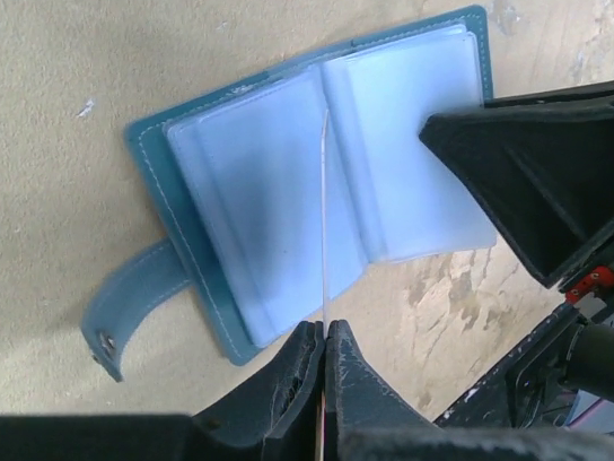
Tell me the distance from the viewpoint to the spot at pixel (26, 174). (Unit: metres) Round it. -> approx. 0.15 metres
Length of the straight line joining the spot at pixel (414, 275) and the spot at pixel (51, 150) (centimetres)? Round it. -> approx. 19 centimetres
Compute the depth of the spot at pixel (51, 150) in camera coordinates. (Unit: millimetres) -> approx. 151 millimetres
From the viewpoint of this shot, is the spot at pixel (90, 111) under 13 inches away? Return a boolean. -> true
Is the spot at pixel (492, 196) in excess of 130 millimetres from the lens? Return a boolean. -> true
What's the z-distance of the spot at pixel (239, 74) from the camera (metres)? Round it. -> approx. 0.18 metres
